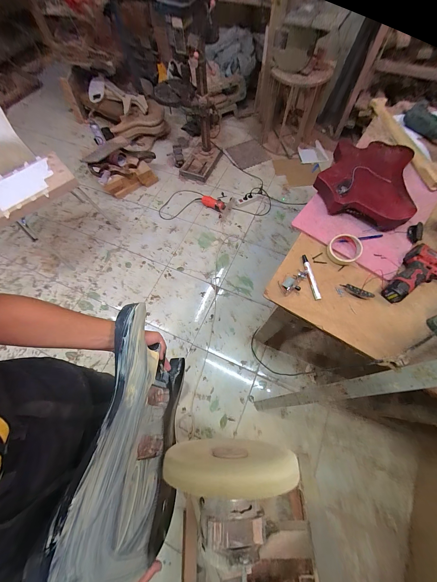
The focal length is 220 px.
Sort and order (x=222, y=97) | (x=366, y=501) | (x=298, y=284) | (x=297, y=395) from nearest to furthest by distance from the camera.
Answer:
(x=298, y=284)
(x=297, y=395)
(x=366, y=501)
(x=222, y=97)

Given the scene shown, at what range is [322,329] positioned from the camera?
575 mm

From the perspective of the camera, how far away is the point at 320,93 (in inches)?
59.79

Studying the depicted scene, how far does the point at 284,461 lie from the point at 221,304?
3.306ft

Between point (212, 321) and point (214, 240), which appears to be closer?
point (212, 321)

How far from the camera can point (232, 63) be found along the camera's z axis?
1.908 metres

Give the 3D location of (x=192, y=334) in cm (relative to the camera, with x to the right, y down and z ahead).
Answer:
(-15.5, 26.1, 129.0)

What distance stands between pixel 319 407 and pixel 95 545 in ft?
3.615

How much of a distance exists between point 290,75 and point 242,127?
2.091 ft

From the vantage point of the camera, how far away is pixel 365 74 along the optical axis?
57.57 inches

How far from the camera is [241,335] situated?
4.191ft

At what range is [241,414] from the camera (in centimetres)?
110.9

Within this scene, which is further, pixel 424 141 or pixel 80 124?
pixel 80 124

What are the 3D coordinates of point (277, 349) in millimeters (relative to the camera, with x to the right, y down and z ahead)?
(343, 342, 1249)

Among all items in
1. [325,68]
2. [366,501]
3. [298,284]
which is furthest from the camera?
[325,68]

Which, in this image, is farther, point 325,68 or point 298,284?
point 325,68

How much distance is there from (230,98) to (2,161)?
5.739 ft

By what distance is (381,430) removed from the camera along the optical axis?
1.084m

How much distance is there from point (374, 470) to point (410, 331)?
34.64 inches

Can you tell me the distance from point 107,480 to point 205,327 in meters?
0.990

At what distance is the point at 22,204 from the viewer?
1.057 metres

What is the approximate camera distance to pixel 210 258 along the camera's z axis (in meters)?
1.489

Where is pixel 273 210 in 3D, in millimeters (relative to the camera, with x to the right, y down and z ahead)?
(411, -601, 1612)
